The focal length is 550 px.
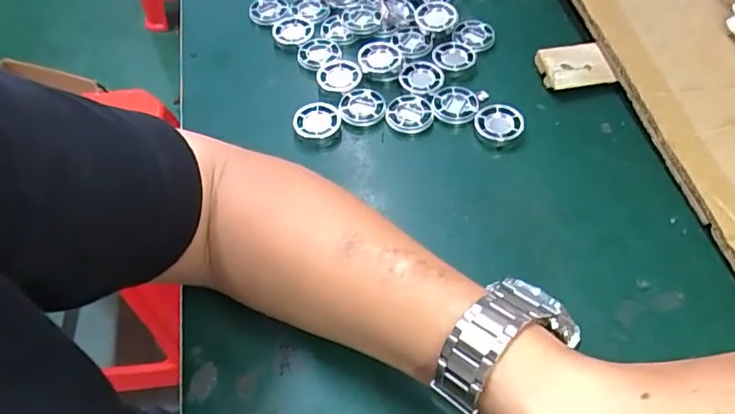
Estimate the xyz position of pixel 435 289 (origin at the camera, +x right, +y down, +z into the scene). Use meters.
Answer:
(0.029, 0.036, 0.236)

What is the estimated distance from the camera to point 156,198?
0.27 metres

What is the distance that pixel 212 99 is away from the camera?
0.49 m

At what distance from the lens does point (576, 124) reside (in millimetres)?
456

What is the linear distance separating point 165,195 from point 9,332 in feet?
0.29

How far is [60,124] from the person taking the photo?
0.25 metres

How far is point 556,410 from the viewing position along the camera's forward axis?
190 mm

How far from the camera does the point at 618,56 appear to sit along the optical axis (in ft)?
1.55

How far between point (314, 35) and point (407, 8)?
9.5 centimetres

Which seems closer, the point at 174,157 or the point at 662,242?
the point at 174,157

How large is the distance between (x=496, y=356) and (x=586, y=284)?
19.1cm

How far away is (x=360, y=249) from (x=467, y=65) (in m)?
0.28

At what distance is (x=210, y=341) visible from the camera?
35.2 centimetres

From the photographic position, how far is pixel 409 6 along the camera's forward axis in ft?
1.73

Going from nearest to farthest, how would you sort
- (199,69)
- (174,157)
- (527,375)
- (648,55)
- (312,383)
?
(527,375) → (174,157) → (312,383) → (648,55) → (199,69)

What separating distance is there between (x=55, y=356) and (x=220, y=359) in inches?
4.97

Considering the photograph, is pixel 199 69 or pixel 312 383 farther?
pixel 199 69

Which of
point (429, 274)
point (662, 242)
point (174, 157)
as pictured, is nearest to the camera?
point (429, 274)

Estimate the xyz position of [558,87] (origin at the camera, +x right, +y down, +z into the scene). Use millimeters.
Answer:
(164, -102, 469)

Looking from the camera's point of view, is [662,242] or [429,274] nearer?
[429,274]

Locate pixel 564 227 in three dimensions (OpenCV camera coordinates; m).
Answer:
(0.144, 0.015, 0.400)

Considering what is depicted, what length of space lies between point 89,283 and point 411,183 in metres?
0.24

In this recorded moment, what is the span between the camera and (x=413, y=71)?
482mm
